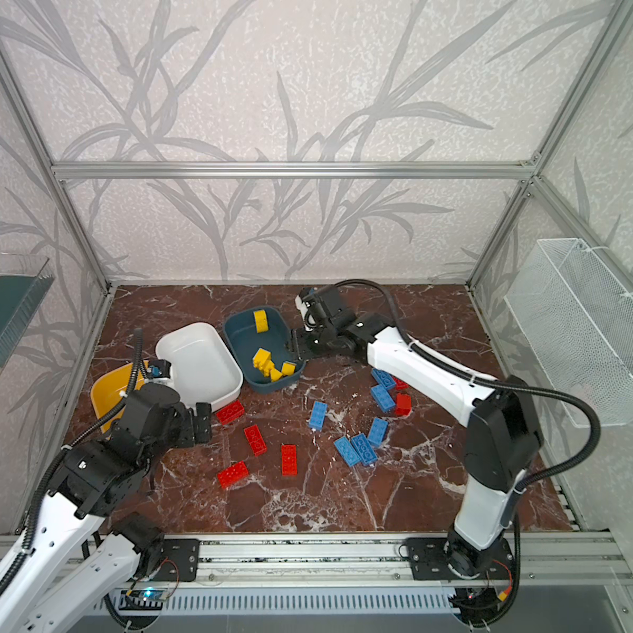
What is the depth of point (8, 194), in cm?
84.1
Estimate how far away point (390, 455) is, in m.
0.884
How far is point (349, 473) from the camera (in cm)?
85.8
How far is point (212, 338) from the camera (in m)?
1.049
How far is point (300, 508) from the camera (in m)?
0.812
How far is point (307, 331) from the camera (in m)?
0.789
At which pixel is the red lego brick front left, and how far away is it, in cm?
(236, 472), 84.0 cm
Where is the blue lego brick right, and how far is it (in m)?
(376, 433), 0.903 m
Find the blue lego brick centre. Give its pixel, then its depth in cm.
(318, 415), 93.5 cm
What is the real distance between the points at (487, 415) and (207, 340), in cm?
74.7
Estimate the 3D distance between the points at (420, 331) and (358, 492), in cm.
49.7
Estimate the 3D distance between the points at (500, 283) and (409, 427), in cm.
56.2
